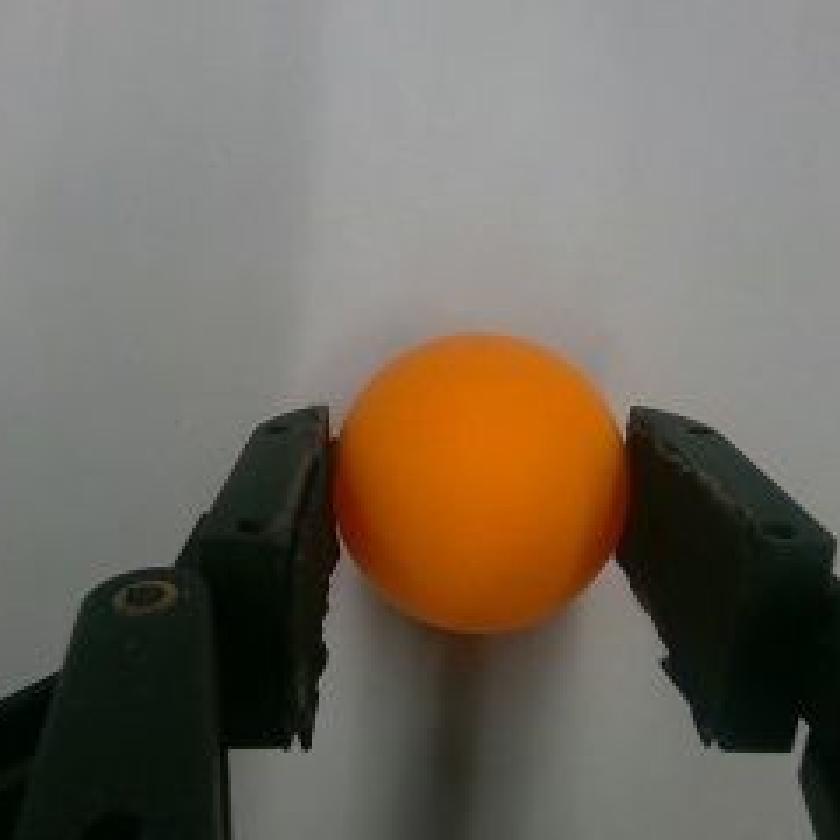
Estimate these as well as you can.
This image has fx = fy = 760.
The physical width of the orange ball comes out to 0.03 m.
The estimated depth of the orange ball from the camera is 0.08 m.
